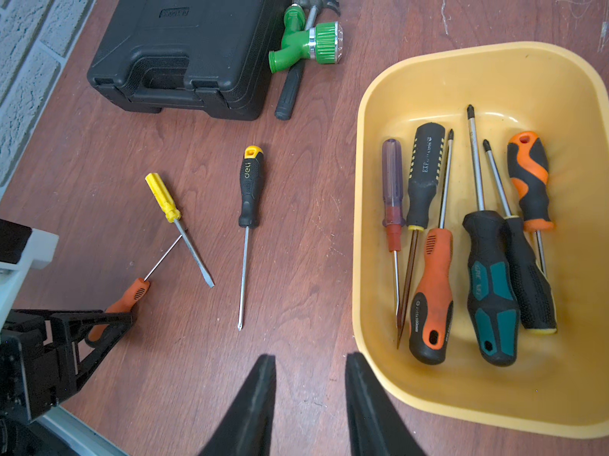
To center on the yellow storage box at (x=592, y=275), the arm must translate right.
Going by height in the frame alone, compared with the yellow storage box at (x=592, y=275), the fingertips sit lower.
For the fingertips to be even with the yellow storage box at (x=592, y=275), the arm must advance 8 cm.
